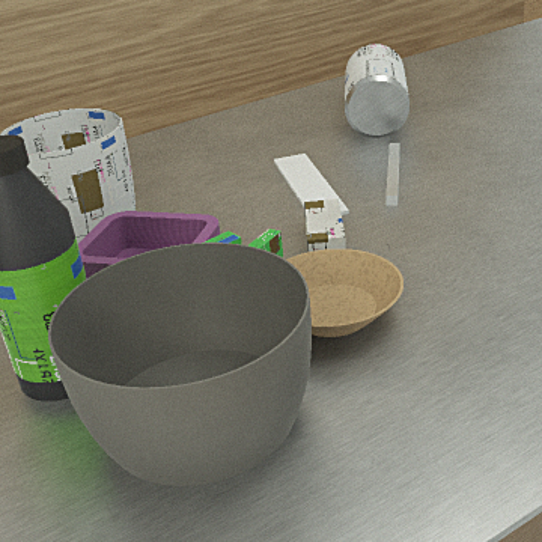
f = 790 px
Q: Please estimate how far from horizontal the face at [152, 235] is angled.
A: approximately 90°
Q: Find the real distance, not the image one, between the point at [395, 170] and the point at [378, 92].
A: approximately 112 millimeters
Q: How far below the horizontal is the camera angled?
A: approximately 30°
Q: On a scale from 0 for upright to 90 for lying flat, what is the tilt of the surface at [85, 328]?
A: approximately 5°
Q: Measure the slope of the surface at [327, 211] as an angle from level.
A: approximately 0°
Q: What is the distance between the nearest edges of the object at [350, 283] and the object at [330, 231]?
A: approximately 22 millimeters
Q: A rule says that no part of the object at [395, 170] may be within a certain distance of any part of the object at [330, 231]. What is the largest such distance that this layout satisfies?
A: approximately 48 millimeters
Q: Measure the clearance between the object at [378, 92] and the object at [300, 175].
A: approximately 61 millimeters
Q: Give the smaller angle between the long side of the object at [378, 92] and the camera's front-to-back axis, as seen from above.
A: approximately 9°
